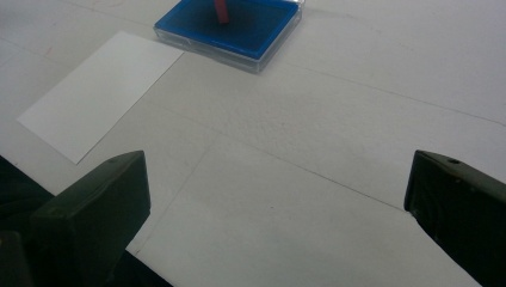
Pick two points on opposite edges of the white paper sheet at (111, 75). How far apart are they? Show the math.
Real size: about 14.7 cm
Edge pixels: (46, 141), (147, 40)
Size in the image = sqrt((147 - 46)^2 + (141 - 40)^2) = 143 px
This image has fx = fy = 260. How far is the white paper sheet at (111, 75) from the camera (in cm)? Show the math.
Distance = focal length * real size / size in the image = 260 * 14.7 / 143 = 26.7 cm
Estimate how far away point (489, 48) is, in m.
0.223
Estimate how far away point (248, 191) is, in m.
0.186
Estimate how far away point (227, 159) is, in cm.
20.1
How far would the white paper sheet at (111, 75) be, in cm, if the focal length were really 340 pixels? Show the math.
Distance = focal length * real size / size in the image = 340 * 14.7 / 143 = 35.0 cm
